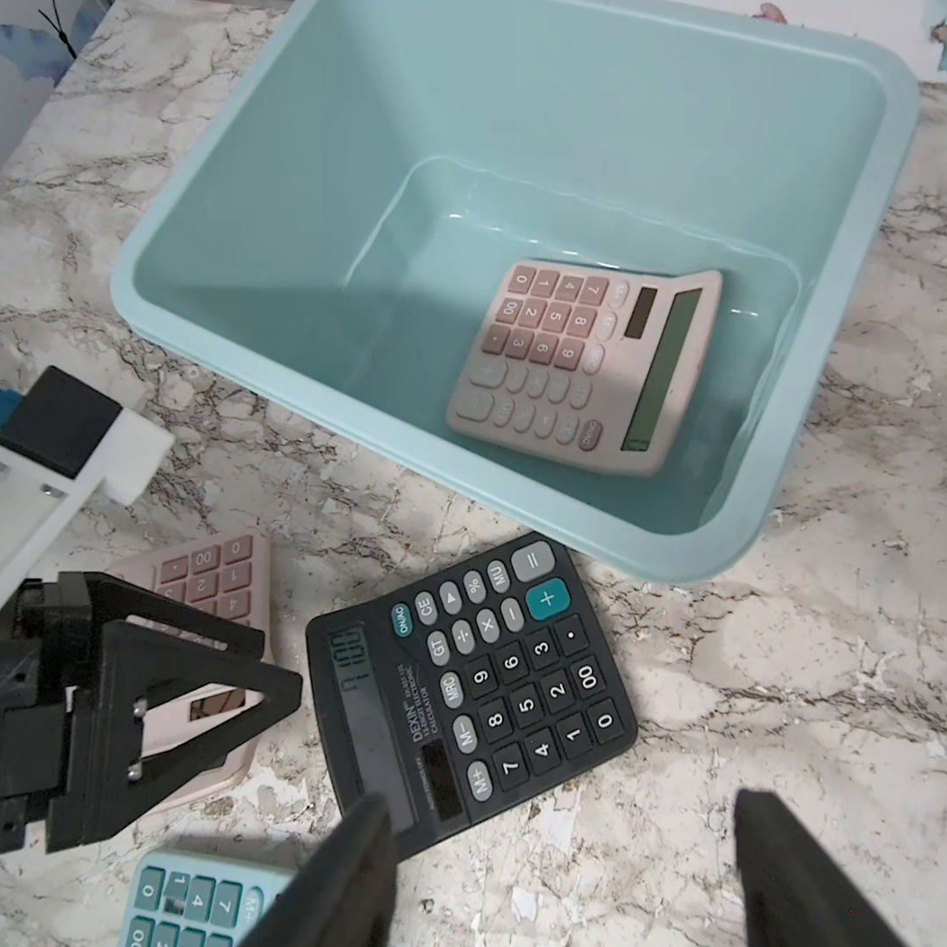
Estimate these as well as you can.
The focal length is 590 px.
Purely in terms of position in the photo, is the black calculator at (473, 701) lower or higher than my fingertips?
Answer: higher
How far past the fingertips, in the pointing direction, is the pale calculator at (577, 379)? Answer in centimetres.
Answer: around 26.9 cm
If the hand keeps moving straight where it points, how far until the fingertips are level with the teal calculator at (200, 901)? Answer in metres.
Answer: around 0.113 m
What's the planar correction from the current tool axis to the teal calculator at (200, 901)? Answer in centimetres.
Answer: left by 17.4 cm / down by 20.7 cm
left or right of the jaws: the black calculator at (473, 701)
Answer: left
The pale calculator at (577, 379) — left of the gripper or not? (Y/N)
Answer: N
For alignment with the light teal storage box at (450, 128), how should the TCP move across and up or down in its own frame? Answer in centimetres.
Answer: left by 6.2 cm / up by 11.7 cm
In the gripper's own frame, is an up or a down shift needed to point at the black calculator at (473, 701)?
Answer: down
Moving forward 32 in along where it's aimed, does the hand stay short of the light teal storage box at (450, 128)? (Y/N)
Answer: N
